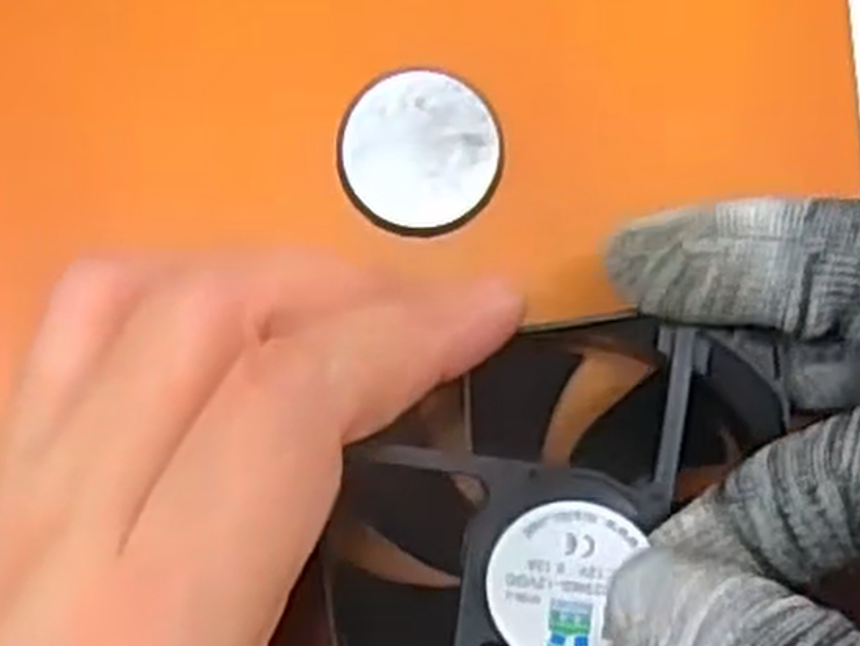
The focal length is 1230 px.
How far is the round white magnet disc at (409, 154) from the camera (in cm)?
22.1
